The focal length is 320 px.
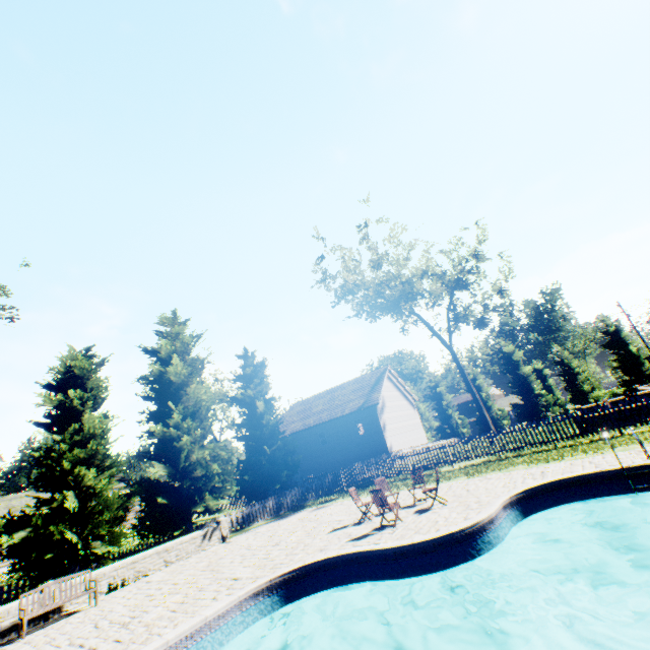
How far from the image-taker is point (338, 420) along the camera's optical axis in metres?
35.9

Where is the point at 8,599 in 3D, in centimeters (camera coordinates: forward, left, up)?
(1289, 1255, -1090)

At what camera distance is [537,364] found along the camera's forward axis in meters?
59.6

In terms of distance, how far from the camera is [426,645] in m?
7.31

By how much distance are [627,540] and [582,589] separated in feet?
6.18

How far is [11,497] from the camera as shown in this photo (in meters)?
30.2

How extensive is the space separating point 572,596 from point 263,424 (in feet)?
65.5

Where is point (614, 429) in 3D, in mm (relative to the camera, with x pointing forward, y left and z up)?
(16172, -14428, -5180)

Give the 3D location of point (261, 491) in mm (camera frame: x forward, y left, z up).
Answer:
(22031, 4303, -11257)

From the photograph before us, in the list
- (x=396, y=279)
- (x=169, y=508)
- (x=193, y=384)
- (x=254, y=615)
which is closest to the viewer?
(x=254, y=615)

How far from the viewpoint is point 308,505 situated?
65.4 feet

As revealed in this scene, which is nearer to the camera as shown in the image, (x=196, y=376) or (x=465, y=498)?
(x=465, y=498)

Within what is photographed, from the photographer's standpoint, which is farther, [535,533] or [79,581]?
[79,581]

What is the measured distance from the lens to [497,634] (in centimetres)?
725

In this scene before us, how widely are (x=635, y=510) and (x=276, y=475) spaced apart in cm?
1929

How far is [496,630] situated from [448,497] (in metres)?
4.51

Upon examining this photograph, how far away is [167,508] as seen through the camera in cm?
1695

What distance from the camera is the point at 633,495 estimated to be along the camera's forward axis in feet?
29.9

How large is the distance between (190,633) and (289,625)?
256 centimetres

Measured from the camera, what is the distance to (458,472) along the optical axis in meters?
16.1

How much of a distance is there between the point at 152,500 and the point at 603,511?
1925cm

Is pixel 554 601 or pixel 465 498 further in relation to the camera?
pixel 465 498

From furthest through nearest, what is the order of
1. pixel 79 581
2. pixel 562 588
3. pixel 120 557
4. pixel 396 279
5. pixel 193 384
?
pixel 396 279
pixel 193 384
pixel 120 557
pixel 79 581
pixel 562 588
